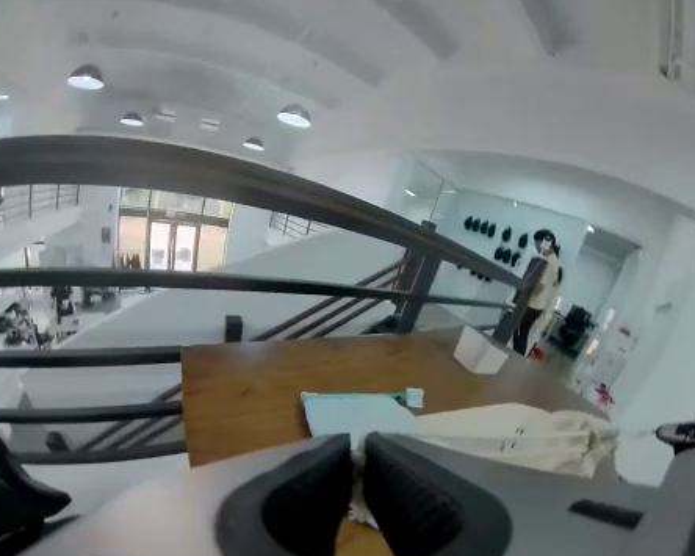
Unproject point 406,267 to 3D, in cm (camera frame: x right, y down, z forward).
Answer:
(74.4, -15.0, 297.3)

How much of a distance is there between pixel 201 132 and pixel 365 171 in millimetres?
4199

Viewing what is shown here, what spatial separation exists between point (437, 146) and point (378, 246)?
4.962 ft

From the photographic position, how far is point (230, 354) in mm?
335

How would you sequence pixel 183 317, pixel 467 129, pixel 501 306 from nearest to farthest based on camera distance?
1. pixel 501 306
2. pixel 183 317
3. pixel 467 129

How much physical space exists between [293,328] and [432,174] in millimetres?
3823

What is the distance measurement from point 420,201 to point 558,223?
2.423 m

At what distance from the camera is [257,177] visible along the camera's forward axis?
0.421 meters

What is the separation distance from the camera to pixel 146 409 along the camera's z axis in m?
0.397

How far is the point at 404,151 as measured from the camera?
3.279 m

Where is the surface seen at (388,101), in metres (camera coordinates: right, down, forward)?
(0.654, -2.967, 3.542)

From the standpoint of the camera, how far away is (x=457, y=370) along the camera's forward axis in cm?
49.3

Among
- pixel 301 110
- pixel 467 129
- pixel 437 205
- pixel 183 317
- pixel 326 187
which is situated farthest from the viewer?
pixel 437 205

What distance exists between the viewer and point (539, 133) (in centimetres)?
175.5

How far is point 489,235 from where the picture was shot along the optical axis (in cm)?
396.5

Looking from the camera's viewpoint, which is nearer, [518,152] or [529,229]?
[518,152]

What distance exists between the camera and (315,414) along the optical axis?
25.2cm

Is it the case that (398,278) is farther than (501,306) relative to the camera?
Yes

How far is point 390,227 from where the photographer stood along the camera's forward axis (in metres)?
0.636

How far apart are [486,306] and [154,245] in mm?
8032

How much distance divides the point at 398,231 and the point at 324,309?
192.3cm

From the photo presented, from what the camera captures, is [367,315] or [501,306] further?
[367,315]

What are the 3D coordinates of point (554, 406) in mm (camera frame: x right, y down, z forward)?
(546, 313, 431)
